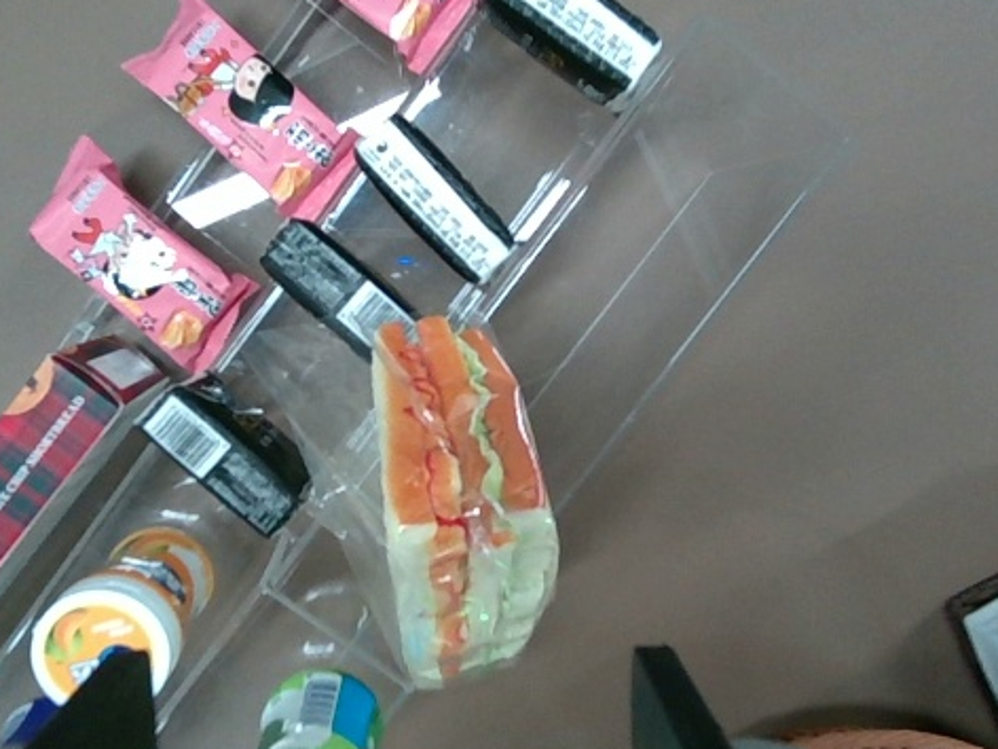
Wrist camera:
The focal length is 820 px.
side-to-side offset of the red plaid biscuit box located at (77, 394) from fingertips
Best guess: 6.2 inches to the left.
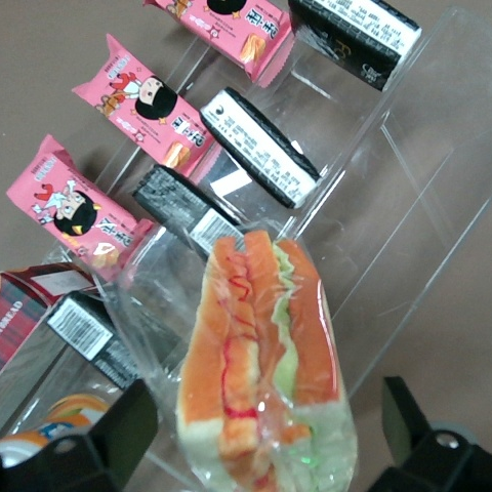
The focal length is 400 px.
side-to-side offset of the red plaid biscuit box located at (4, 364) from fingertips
Best guess: 7.0 inches to the left.
